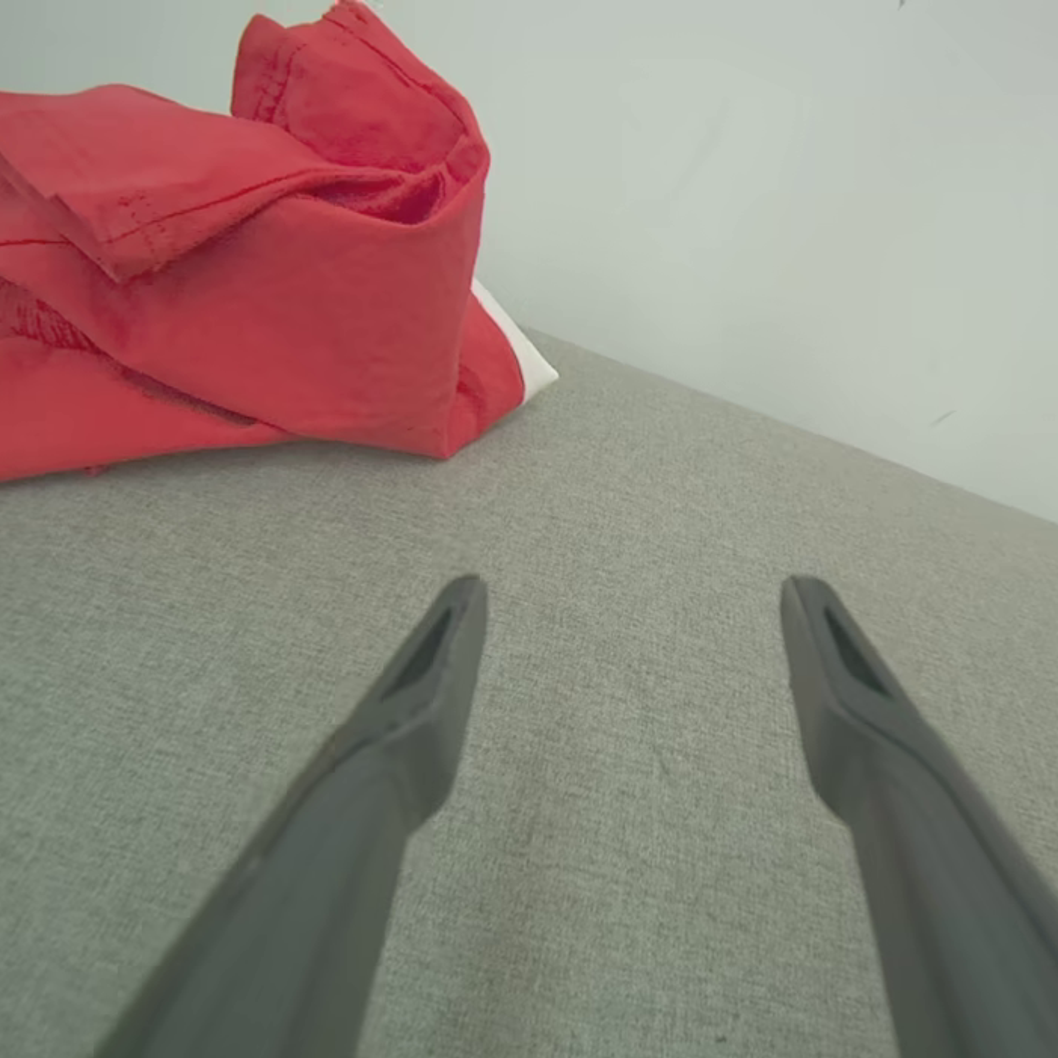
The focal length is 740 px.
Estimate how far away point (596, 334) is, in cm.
57.3
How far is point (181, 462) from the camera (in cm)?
24.8
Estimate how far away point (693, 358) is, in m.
0.581
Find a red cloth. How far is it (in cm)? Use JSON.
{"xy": [198, 289], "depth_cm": 21.8}
